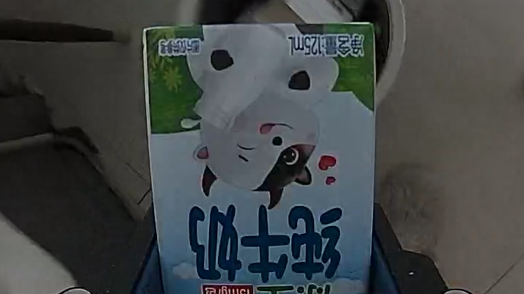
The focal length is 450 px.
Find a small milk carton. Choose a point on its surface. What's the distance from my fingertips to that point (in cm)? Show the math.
Where the fingertips would meet: pixel (267, 220), depth: about 12.9 cm
Small milk carton: pixel (258, 114), depth: about 9.3 cm
Forward = object depth - fingertip depth = 9.3 - 12.9 = -3.6 cm
Right of the fingertips: about -0.2 cm
Down from the fingertips: about -3.3 cm
Distance = sqrt(forward^2 + right^2 + down^2) = sqrt((-3.6)^2 + (-0.2)^2 + (-3.3)^2) = 4.9 cm
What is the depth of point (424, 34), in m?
0.625
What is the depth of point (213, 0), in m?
0.497
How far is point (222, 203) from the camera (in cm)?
9.4
